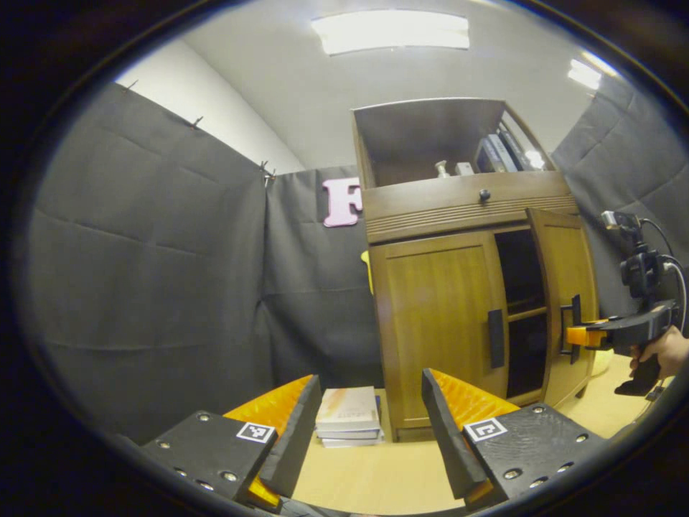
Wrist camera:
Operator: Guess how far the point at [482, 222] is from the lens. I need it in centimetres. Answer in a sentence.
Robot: The point at [482, 222] appears at a camera distance of 41.6 cm.
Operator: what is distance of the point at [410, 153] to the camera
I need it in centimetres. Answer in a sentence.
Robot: The estimated depth of the point at [410, 153] from the camera is 88.5 cm.
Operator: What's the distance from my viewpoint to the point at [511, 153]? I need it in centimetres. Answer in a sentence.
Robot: The z-distance from the camera to the point at [511, 153] is 52.3 cm.
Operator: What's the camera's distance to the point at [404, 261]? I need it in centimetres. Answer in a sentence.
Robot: The depth at the point at [404, 261] is 44.7 cm.
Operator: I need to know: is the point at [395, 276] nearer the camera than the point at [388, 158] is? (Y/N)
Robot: Y
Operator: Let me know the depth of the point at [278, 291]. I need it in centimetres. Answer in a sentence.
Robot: The depth at the point at [278, 291] is 117.3 cm.
